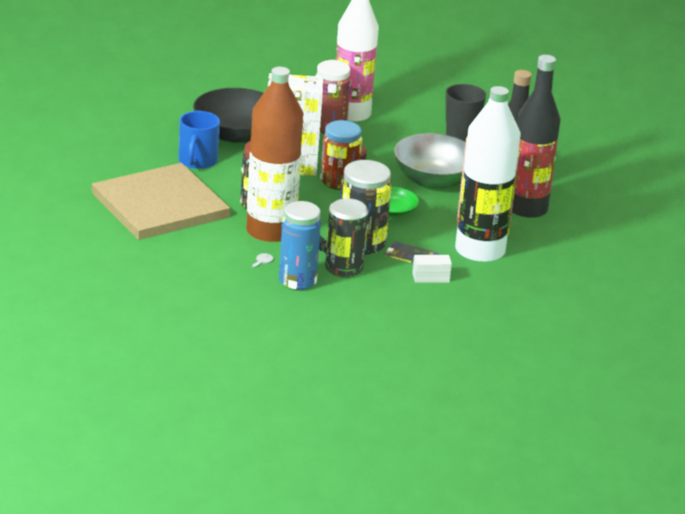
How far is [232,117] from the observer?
4.086m

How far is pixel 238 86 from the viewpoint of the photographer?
4.219 m

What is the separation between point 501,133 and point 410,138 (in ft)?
1.331

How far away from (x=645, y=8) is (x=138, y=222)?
4.900 feet

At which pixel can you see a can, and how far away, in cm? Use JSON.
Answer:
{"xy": [346, 237], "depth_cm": 358.7}

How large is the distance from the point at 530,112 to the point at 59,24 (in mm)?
1143

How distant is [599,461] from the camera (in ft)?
10.607

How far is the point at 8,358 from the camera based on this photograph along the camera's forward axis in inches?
132.15

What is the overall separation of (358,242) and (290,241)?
5.09 inches

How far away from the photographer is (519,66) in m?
4.384

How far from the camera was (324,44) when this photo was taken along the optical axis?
4409 mm

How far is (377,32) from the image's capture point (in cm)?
405.4

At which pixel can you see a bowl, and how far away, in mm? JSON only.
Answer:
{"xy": [431, 159], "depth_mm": 3987}

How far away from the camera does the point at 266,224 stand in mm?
3698

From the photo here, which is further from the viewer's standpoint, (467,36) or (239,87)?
(467,36)

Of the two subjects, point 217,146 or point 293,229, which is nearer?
point 293,229

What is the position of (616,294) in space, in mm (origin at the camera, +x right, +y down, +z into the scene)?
(469, 64, 3648)

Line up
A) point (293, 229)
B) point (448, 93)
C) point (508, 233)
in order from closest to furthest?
point (293, 229) < point (508, 233) < point (448, 93)

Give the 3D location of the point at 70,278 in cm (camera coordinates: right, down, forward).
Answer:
(-45.6, 3.7, 356.9)
